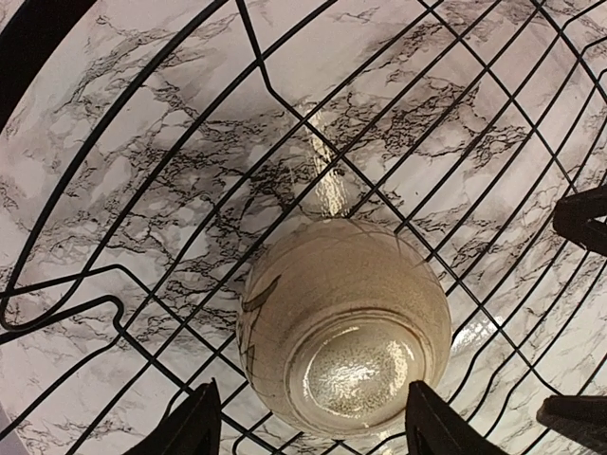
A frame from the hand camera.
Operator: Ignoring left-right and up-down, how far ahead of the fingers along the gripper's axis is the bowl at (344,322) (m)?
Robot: 0.025 meters.
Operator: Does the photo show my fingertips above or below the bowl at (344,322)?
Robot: Below.
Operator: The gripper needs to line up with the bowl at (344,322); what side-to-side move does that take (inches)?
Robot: Right: 0.5 inches.
